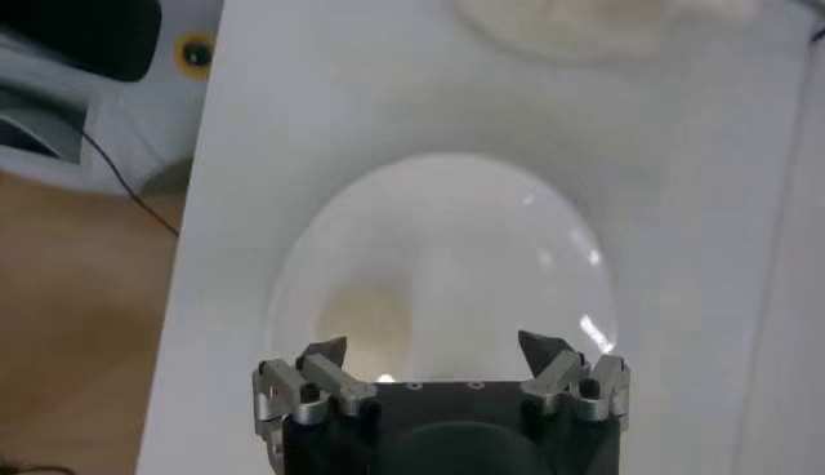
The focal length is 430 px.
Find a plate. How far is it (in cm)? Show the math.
Location: (517, 231)
Edges: (282, 271), (603, 263)
Span in pixels = sqrt((603 - 282)^2 + (271 - 263)^2) = 321 px
Physical span: about 28.5 cm
Depth = focal length * physical span / span in pixels = 430 * 28.5 / 321 = 38.2 cm
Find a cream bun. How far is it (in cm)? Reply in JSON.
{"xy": [365, 323], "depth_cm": 37.1}
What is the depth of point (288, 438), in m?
0.143
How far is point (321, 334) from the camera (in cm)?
36.2
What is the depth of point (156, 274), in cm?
99.9
